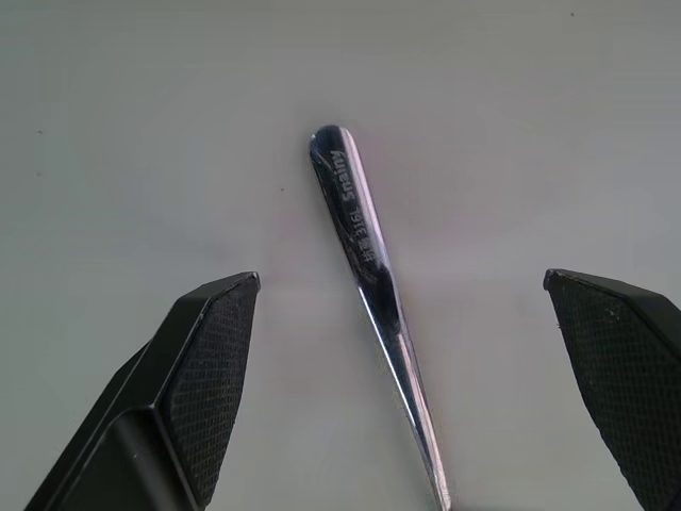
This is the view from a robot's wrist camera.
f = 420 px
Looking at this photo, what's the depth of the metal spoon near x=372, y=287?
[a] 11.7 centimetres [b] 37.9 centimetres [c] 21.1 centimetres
[a]
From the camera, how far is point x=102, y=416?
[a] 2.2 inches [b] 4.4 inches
[a]
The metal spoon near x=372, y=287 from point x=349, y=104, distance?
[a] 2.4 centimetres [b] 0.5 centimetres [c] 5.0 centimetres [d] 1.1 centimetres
[c]
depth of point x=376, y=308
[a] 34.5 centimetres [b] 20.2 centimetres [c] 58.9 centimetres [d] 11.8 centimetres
[d]
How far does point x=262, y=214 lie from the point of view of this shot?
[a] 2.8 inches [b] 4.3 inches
[b]
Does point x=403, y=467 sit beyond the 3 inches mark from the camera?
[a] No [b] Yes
[b]
